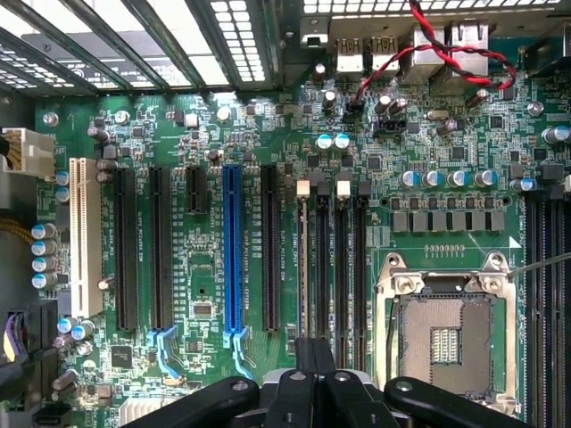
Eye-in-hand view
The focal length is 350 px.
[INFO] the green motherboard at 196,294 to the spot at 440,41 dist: 18 cm
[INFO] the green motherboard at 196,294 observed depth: 20 cm
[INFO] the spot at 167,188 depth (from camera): 20 cm
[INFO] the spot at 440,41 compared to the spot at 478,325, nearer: The spot at 440,41
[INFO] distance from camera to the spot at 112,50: 15 cm
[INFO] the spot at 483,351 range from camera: 19 cm
